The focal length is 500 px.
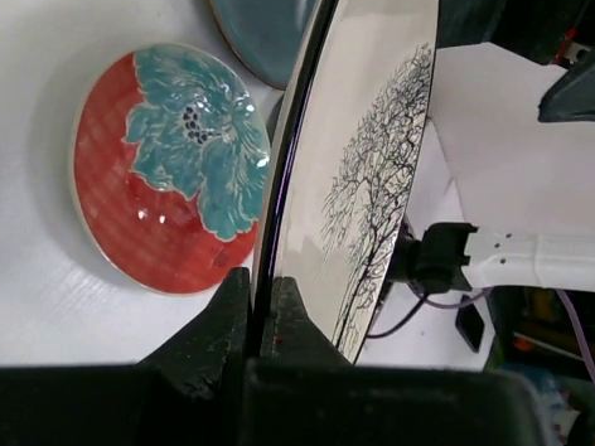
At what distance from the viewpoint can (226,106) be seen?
0.471 metres

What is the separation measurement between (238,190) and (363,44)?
34.9 cm

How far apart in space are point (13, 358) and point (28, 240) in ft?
0.275

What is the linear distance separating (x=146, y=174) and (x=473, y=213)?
0.736 meters

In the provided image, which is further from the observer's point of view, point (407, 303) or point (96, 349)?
point (407, 303)

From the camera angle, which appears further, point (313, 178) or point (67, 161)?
point (67, 161)

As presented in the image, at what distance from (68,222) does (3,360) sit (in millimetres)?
107

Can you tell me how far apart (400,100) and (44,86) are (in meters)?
0.278

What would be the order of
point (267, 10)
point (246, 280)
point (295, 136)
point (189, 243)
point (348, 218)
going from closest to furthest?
1. point (295, 136)
2. point (246, 280)
3. point (348, 218)
4. point (189, 243)
5. point (267, 10)

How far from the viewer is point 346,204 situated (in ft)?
0.564

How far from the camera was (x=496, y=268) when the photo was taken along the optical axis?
23.21 inches

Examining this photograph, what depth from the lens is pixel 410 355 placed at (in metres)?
0.827

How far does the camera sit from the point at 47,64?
354mm

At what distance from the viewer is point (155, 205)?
16.42 inches

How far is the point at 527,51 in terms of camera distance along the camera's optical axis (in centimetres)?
27.8

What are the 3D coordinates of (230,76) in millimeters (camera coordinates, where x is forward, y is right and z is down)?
(461, -63, -137)

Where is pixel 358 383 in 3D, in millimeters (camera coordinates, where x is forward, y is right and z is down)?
(33, 4, 11)

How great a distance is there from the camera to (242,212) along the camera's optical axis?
0.492 m

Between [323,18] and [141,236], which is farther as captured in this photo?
[141,236]

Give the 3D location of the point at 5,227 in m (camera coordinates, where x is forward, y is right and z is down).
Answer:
(0.334, -0.201, 0.003)

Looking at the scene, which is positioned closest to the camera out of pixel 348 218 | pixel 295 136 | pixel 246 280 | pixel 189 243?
pixel 295 136

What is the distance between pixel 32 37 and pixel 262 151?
0.752 feet

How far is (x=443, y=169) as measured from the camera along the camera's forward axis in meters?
0.912
